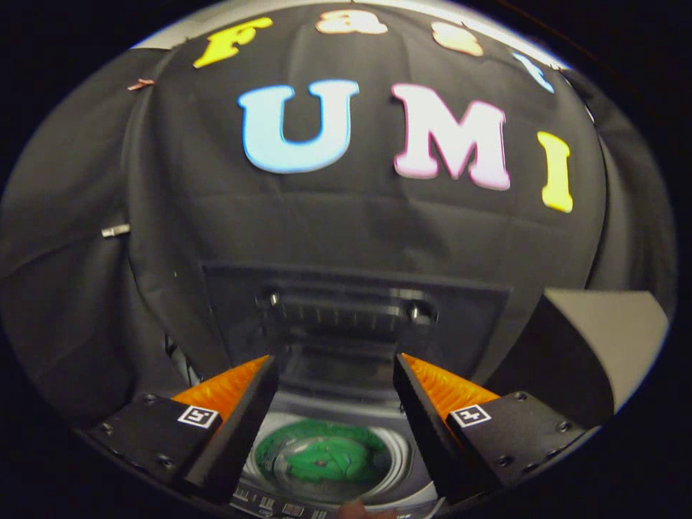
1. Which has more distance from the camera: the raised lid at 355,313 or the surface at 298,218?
The surface at 298,218
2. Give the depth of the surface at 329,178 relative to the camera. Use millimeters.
About 565 mm
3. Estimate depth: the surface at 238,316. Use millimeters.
About 272 mm
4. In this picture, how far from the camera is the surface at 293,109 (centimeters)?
About 49.7 cm
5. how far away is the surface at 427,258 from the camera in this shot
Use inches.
About 24.4 in
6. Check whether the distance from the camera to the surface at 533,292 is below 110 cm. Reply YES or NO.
YES
